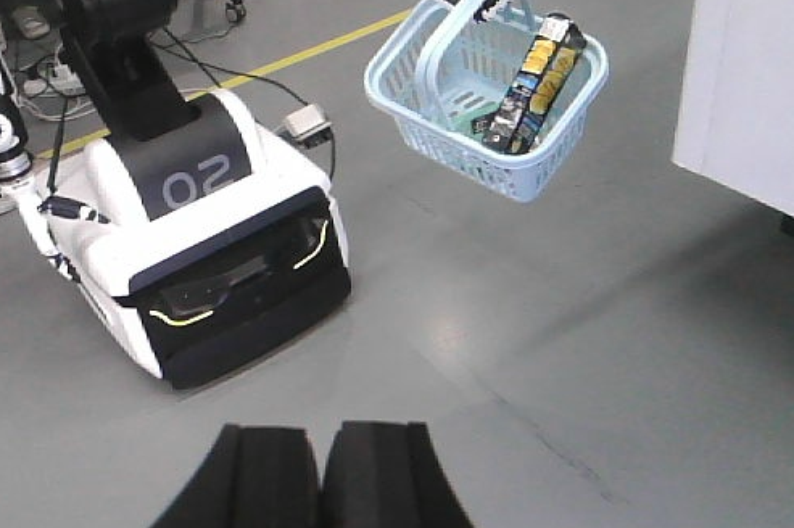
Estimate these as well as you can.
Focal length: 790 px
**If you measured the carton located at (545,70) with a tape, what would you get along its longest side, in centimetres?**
19.0 cm

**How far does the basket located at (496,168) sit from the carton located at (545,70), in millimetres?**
141 mm

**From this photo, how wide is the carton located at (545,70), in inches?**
2.5 in

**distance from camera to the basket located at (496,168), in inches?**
42.2 in

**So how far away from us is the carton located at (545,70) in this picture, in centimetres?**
104.8 cm

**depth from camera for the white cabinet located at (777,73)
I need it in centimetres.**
95.9 cm

